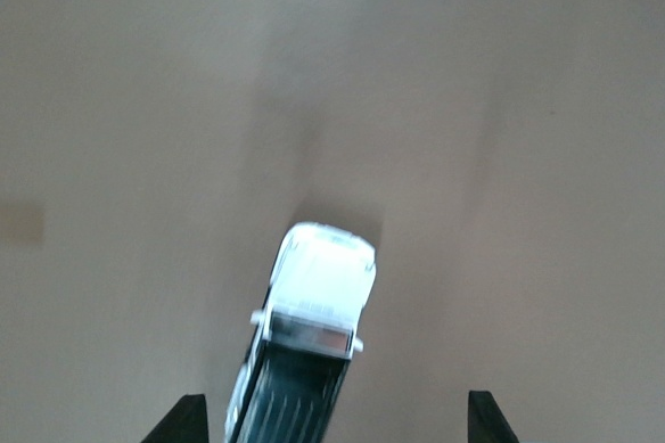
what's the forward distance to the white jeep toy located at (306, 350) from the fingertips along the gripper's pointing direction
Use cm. The white jeep toy located at (306, 350) is 4.5 centimetres ahead.
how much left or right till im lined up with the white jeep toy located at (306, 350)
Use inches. Roughly 0.7 inches left.
